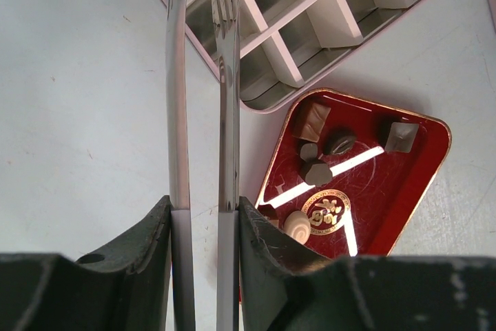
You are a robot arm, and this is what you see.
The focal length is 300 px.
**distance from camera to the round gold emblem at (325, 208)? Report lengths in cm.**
31.0 centimeters, roughly.

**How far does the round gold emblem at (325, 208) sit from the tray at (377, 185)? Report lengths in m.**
It's about 0.059 meters.

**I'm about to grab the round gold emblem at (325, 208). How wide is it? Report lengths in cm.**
The round gold emblem at (325, 208): about 4.6 centimeters.

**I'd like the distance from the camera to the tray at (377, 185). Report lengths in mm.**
Close to 307 millimeters.

